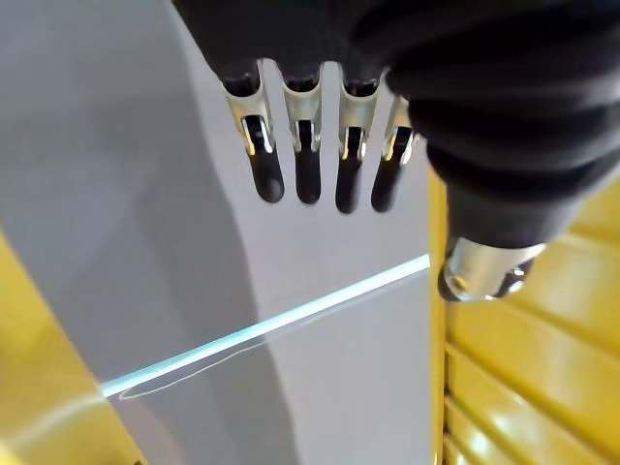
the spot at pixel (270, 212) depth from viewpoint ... 0.773 m
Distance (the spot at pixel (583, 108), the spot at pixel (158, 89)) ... 0.720 m
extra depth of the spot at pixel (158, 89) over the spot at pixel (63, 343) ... 0.194 m
